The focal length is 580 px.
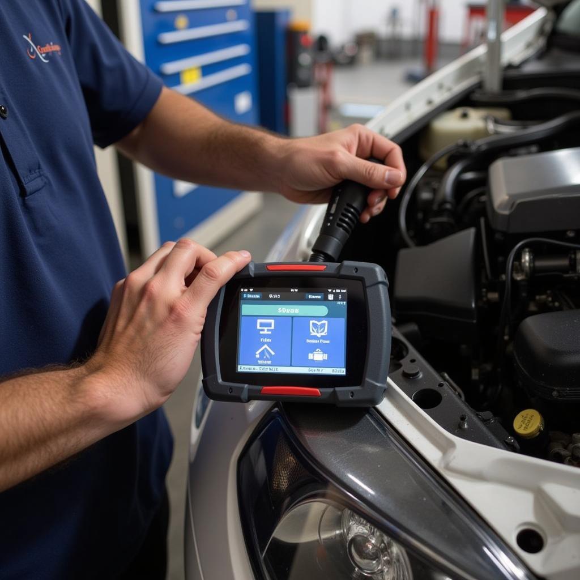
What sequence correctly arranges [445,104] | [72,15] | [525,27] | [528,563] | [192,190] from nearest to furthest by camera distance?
1. [528,563]
2. [72,15]
3. [445,104]
4. [525,27]
5. [192,190]

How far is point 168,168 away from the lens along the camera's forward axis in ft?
3.38

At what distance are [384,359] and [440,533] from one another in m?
0.17

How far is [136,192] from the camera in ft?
8.19

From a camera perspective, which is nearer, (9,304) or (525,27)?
(9,304)

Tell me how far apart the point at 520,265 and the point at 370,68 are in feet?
21.0

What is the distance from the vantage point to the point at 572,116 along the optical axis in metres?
1.16

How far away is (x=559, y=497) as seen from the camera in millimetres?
484

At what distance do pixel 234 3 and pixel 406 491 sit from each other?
8.99ft

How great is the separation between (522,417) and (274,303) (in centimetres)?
29

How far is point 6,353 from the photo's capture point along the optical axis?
2.14 feet

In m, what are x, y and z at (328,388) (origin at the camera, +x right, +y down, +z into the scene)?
(0.04, 0.10, 0.60)

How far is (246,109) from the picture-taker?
10.3ft

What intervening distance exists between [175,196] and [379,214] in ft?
5.35

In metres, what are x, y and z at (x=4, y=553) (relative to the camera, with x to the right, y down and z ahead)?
(-0.32, 0.30, 0.66)

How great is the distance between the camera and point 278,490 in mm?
621

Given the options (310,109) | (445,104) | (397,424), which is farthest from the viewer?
(310,109)

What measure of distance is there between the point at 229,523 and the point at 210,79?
238cm

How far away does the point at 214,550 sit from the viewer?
0.66 m

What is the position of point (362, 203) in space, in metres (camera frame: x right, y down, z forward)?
(0.10, -0.12, 0.81)

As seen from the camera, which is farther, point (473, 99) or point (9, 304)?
point (473, 99)

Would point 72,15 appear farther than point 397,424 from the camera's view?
Yes

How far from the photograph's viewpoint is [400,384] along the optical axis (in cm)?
65
